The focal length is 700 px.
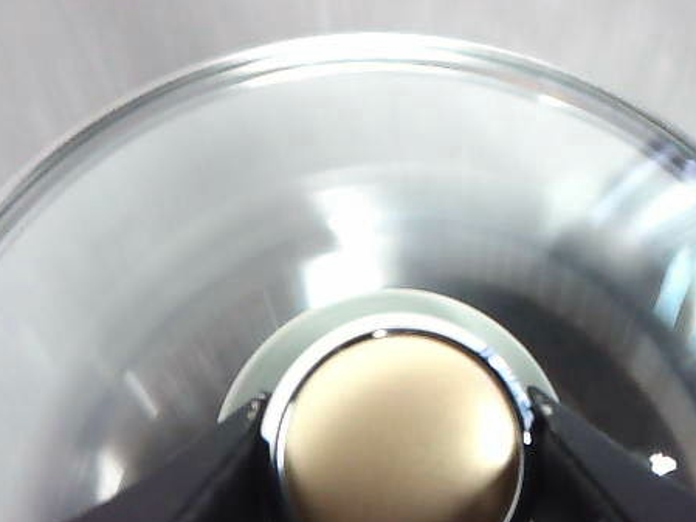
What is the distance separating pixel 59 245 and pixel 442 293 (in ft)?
0.355

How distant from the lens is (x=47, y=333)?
0.624 ft

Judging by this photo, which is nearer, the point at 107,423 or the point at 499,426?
the point at 499,426

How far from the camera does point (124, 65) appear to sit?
47.2cm

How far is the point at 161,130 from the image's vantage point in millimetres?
200

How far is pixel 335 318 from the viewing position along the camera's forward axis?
0.118 meters

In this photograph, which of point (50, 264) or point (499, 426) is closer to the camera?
point (499, 426)

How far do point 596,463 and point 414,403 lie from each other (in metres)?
0.027

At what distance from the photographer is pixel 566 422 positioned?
110 mm

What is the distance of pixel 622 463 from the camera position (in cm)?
9.6

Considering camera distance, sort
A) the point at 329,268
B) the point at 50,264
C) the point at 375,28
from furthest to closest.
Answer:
the point at 375,28 > the point at 329,268 > the point at 50,264

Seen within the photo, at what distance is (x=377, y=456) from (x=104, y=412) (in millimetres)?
121

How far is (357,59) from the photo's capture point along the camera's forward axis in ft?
0.666

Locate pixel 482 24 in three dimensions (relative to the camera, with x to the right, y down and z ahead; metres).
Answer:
(0.091, -0.161, 0.475)

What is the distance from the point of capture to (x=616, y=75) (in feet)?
1.491

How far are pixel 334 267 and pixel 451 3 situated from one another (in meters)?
0.331

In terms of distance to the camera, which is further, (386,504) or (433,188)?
(433,188)

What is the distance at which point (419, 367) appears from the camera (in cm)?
10.5

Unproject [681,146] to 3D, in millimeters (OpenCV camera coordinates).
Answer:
(96, -33, 197)

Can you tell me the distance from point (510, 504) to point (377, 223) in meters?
0.126

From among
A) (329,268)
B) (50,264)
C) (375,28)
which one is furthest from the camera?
(375,28)

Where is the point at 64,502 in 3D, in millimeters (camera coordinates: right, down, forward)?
(-74, 64, 191)

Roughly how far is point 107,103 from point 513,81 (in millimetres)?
329
